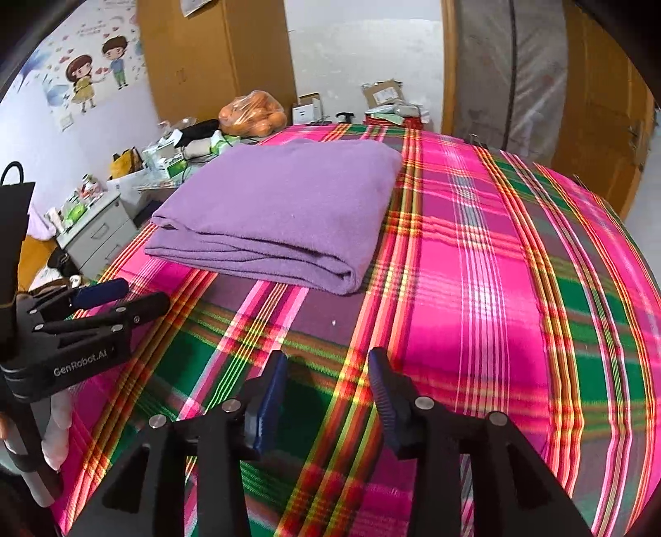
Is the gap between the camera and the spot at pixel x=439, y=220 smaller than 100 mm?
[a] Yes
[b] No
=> b
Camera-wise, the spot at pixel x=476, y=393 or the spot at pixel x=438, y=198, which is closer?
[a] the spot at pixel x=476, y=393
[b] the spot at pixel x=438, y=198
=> a
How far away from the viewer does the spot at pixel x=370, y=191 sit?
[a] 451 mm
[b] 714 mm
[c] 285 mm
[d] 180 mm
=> d
